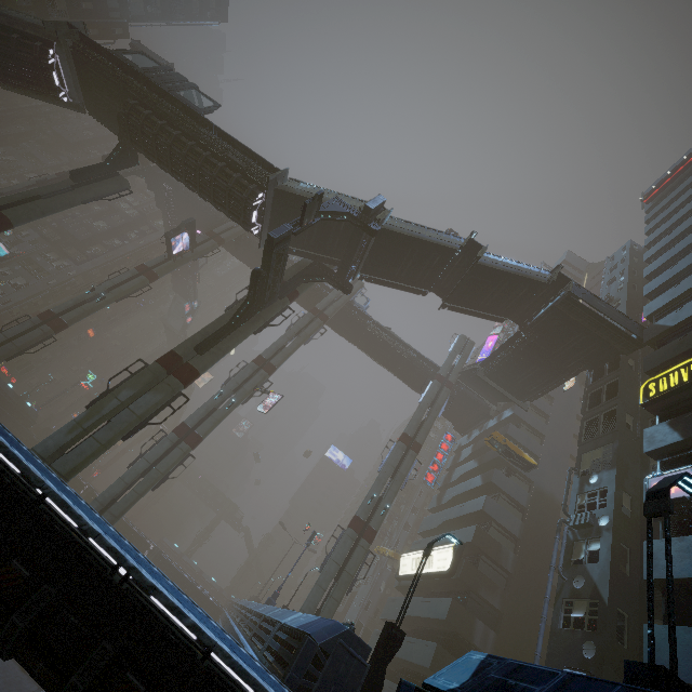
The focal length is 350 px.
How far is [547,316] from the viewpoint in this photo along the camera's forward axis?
26281 mm

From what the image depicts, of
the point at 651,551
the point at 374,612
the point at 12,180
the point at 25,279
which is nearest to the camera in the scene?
the point at 651,551

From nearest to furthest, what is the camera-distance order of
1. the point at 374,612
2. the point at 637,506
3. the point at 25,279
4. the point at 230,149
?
the point at 637,506, the point at 230,149, the point at 374,612, the point at 25,279

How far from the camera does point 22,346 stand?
89.7ft

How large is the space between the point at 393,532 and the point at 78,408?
61.4 metres

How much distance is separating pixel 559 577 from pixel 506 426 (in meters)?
20.3

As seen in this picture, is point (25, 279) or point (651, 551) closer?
point (651, 551)

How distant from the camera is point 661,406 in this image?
17.6 metres

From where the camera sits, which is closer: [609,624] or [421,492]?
[609,624]

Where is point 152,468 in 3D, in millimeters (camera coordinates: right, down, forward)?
(-14085, 8956, 25250)

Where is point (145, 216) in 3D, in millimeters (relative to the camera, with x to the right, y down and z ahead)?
(-36756, -23678, 63406)

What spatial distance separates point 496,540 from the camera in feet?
96.9

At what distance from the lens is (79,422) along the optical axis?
52.5 ft

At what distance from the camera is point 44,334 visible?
28.4 metres

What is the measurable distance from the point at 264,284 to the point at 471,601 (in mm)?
27777

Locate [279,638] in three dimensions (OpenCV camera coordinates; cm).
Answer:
(-273, 1200, 1420)

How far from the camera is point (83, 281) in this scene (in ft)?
183

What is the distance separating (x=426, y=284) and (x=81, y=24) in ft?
102

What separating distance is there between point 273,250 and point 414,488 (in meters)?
53.4

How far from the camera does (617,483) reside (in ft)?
61.5

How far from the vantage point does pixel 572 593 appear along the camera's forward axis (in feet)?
54.6

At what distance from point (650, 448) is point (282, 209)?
24052 millimetres

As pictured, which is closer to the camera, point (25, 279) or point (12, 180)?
point (25, 279)
